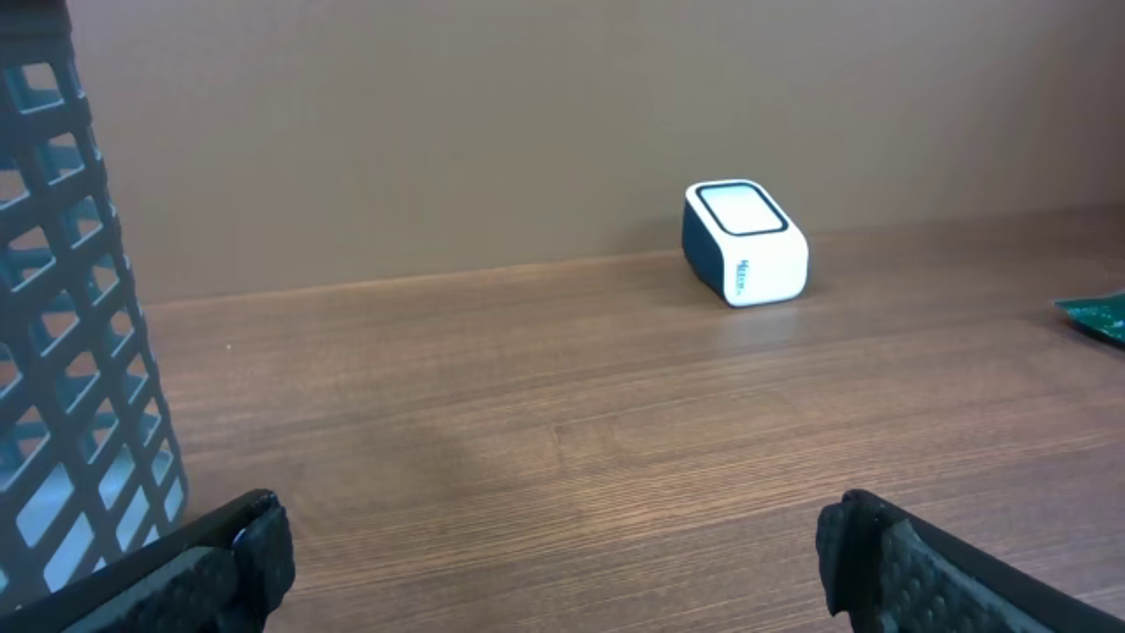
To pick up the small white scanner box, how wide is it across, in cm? 12.2
